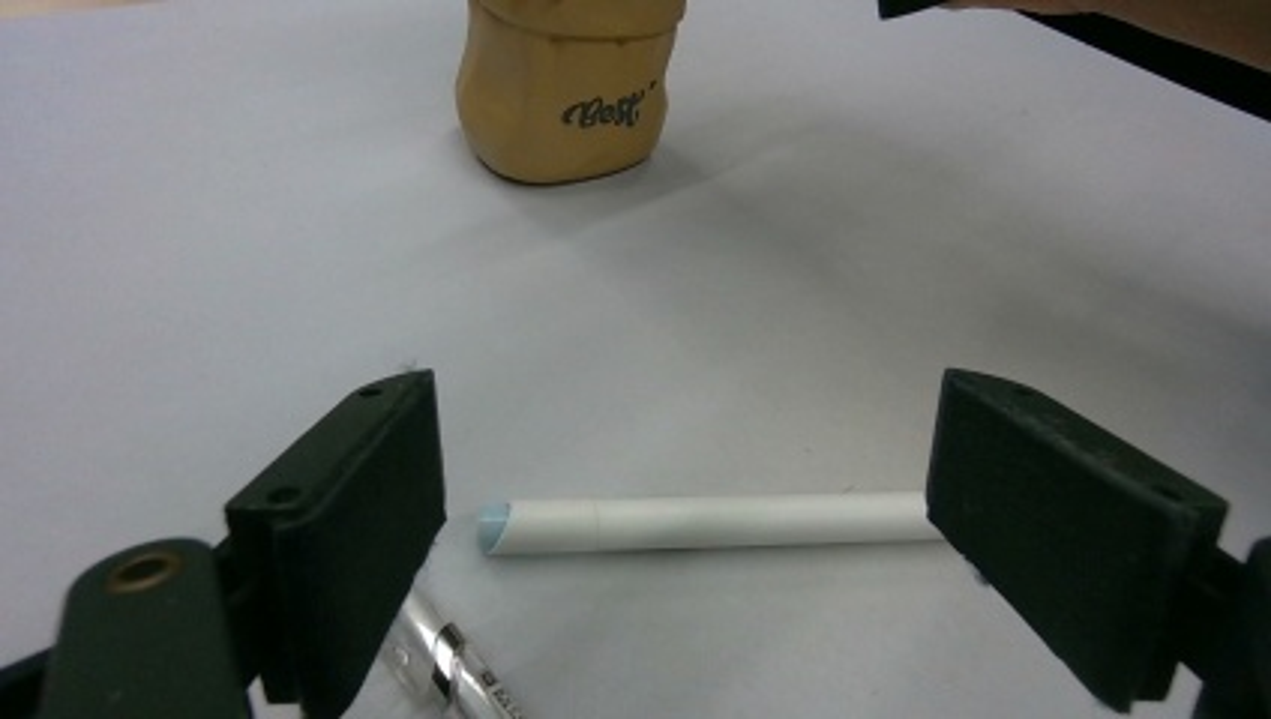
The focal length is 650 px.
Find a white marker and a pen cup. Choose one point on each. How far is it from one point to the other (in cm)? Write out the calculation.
White marker: pixel (693, 522), depth ≈ 16.2 cm
Pen cup: pixel (568, 58), depth ≈ 21.9 cm
Difference in the image plane ≈ 14.7 cm
Depth difference = 21.9 - 16.2 = 5.7 cm
Total distance = √(difference in the image plane² + depth difference²) = √(14.7² + 5.7²) = 15.8 cm
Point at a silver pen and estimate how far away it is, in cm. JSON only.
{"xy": [436, 663], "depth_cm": 13.3}
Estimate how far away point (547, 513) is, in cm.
15.5
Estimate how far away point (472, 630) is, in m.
0.14
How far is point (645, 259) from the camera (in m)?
0.24
